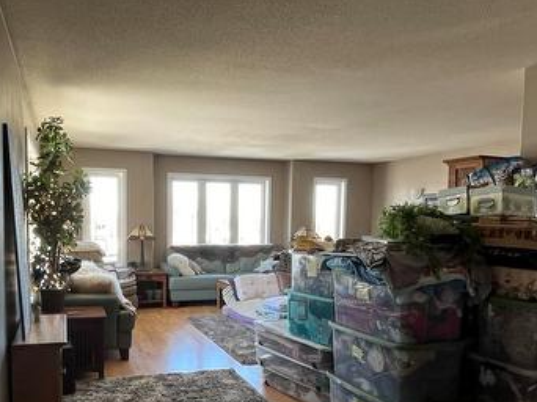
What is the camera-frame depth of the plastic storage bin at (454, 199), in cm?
295.5
